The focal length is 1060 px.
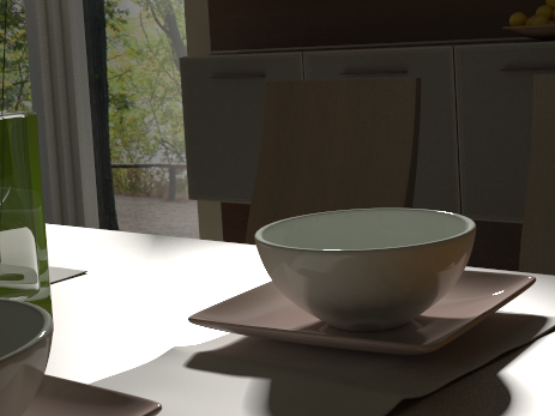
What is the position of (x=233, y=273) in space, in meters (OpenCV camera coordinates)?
(-0.06, 0.09, 1.46)

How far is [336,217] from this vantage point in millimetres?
1233

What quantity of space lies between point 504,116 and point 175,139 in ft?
6.63

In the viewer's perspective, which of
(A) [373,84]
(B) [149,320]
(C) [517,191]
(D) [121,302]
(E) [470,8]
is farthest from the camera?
(E) [470,8]

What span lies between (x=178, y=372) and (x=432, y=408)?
257 millimetres

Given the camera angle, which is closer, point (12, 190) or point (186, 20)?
point (12, 190)

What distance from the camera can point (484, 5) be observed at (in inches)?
144

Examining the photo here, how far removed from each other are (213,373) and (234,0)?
350cm

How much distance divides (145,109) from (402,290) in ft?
13.5

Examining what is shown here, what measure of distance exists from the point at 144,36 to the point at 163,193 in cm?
75

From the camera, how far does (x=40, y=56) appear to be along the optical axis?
5.27m

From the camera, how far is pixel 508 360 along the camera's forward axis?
1.02m

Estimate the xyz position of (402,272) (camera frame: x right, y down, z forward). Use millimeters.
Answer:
(120, 62, 1025)

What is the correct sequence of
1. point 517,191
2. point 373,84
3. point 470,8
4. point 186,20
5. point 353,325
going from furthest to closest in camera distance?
point 186,20, point 470,8, point 517,191, point 373,84, point 353,325

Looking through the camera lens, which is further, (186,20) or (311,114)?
(186,20)

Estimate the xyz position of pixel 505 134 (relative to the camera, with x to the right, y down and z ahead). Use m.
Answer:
(0.72, -0.23, 3.32)

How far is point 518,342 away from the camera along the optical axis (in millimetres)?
1063

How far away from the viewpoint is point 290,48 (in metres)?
4.23

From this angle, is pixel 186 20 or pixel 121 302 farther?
pixel 186 20

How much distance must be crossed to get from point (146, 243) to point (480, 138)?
1.90 m

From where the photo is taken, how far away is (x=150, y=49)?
4.96m

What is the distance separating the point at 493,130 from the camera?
3342 millimetres

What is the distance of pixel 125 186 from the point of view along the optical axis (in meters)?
5.21
